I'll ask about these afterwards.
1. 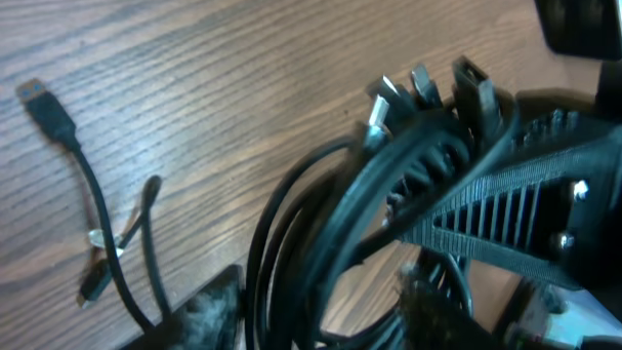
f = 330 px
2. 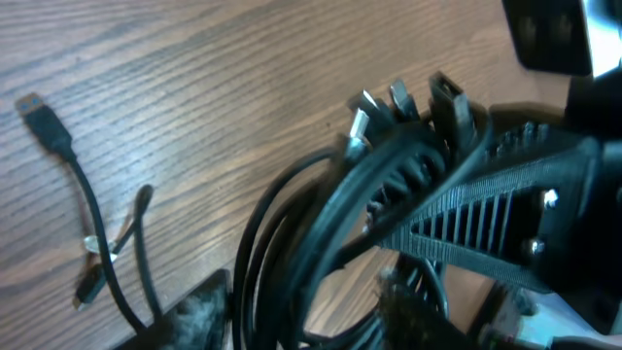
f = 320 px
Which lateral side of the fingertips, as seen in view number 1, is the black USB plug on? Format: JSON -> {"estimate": "left"}
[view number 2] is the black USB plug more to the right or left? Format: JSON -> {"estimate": "left"}
